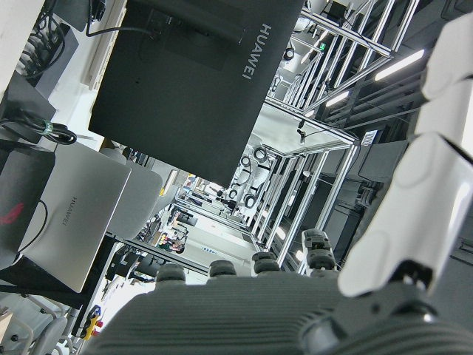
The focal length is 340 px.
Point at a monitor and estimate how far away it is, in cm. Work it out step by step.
Pixel: (191, 80)
Edge pixels: (118, 34), (266, 94)
Size in pixels = √((266 - 118)² + (94 - 34)²) = 160 px
Real size ≈ 31.3 cm
Depth = focal length × real size / size in pixels = 340 × 31.3 / 160 = 66.5 cm
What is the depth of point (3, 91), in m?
0.49
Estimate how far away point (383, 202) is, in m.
0.10
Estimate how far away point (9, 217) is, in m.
0.66
